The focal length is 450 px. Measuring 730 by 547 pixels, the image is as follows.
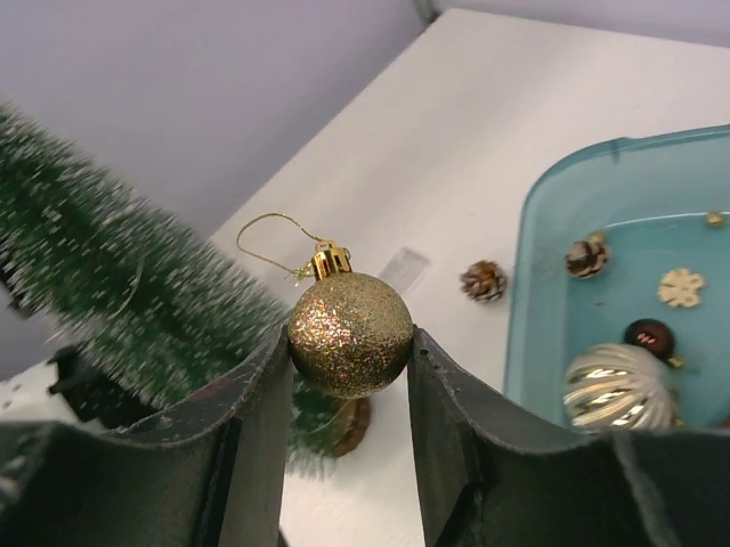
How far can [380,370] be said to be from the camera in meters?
0.124

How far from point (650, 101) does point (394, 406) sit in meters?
0.440

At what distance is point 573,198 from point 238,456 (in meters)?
0.423

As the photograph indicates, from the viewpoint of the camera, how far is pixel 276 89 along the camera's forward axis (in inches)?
30.38

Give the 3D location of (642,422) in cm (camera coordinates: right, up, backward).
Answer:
(18.8, -9.8, -30.0)

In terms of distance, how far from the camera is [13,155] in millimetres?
219

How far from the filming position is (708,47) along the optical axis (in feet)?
1.634

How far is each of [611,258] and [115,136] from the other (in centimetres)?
69.3

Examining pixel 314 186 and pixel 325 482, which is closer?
pixel 325 482

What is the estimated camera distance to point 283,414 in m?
0.106

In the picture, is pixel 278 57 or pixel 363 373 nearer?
pixel 363 373

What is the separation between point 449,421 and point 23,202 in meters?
0.246

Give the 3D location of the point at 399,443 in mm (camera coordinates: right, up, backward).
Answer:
(34, -160, -429)

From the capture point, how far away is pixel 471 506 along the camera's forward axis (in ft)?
0.213

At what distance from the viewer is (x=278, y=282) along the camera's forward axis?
0.627 metres

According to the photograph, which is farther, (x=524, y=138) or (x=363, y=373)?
(x=524, y=138)

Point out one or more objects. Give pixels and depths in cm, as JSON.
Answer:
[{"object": "tree", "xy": [103, 285], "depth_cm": 24.8}, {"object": "gold glitter ball", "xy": [349, 331], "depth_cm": 12.2}, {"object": "tray", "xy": [536, 262], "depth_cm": 38.9}, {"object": "ribbed gold-white ball", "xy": [616, 388], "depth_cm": 31.1}]

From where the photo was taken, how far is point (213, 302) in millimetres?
280
